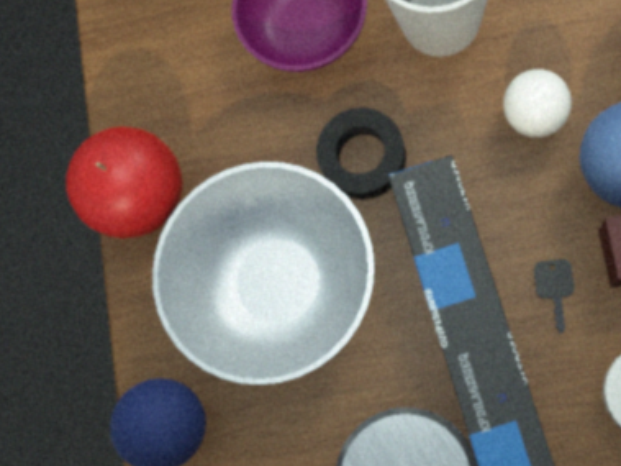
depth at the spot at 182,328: 575 mm.
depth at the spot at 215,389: 600 mm.
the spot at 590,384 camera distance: 556 mm.
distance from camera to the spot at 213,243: 606 mm.
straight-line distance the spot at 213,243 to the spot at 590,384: 257 mm.
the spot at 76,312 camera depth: 1367 mm.
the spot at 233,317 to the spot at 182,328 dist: 40 mm.
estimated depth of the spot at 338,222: 583 mm.
